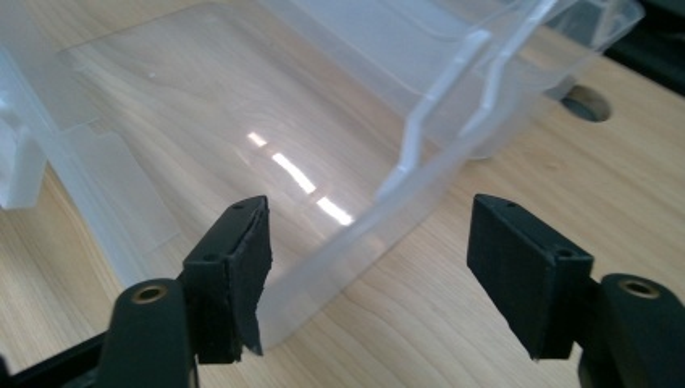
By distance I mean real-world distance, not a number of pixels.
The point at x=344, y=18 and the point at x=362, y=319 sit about 11.5 in from each other.
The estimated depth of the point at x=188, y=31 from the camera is 12.7 in.
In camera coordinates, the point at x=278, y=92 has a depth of 11.4 in.
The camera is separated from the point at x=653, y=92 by 13.2 in.
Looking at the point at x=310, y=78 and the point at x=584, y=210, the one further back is the point at x=310, y=78.
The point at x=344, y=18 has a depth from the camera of 13.9 in.
